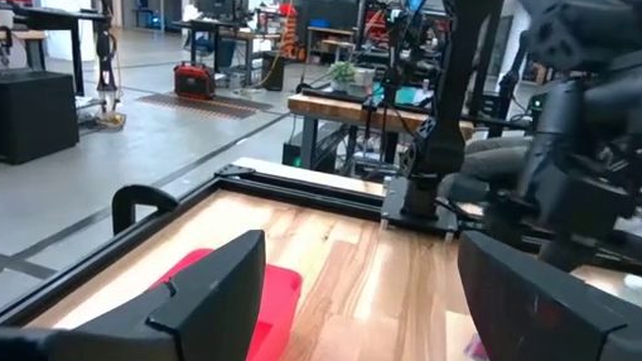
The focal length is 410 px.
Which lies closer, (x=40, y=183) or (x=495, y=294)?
(x=495, y=294)

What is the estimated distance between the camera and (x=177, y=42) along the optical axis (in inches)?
234.77

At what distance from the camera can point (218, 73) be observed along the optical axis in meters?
5.432

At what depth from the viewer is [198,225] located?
0.649 meters

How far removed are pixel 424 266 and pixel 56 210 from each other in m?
2.495

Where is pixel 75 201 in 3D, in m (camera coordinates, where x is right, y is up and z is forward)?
(-1.513, -0.128, 2.542)

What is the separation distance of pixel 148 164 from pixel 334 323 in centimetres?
308.1

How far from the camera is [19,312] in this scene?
413 mm

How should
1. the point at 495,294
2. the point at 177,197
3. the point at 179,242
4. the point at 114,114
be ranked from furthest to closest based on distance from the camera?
the point at 114,114
the point at 177,197
the point at 179,242
the point at 495,294

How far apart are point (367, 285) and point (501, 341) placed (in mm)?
468

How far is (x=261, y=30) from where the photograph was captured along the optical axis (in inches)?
198.12

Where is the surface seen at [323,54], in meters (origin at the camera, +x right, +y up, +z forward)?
(0.035, 1.576, 5.127)

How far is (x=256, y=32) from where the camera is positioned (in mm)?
4946

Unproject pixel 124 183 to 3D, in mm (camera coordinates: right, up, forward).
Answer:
(-1357, -22, 2849)

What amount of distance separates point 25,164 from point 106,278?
3.114 m

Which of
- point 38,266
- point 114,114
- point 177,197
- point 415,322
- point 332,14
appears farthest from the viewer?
point 332,14

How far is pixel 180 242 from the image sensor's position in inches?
23.29

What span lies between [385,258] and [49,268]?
6.206ft

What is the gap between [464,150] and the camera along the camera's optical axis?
0.630 m

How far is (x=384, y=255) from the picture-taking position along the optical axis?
61.6 centimetres

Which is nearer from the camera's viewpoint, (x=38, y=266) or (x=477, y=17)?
(x=477, y=17)

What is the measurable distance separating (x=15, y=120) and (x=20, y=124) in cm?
4.9
